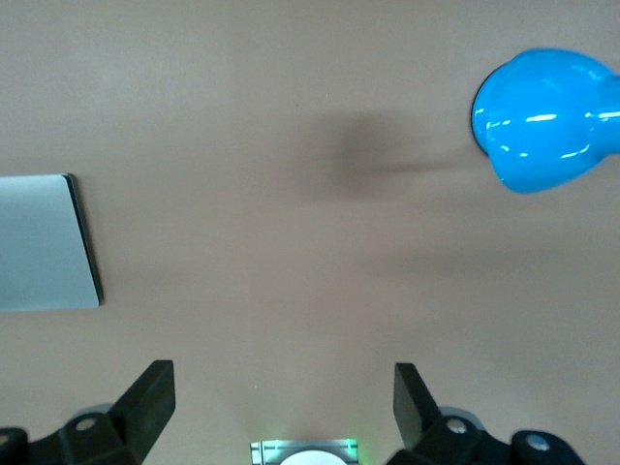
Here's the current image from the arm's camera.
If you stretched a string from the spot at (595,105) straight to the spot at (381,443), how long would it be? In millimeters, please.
Straight line: 646 mm.

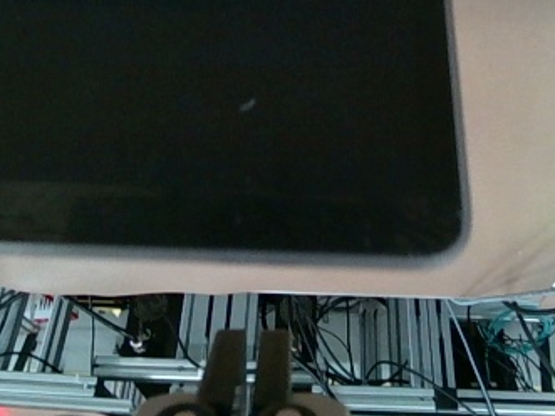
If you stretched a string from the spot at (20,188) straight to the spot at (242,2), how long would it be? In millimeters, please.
Straight line: 60 mm.

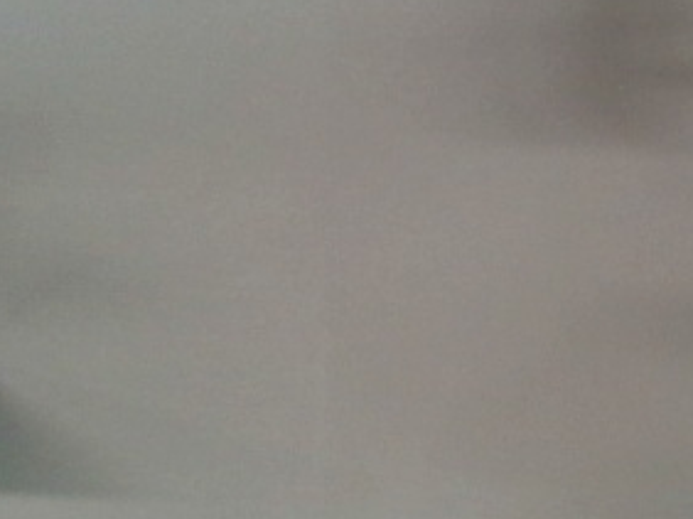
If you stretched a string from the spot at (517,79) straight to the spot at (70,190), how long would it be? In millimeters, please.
Straight line: 275 mm.

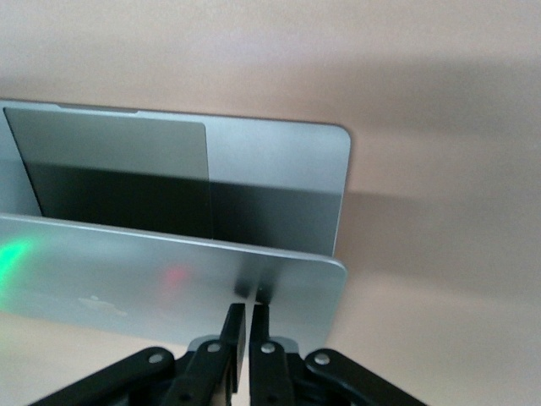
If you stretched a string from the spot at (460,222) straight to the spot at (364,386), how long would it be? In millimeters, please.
Straight line: 150 mm.

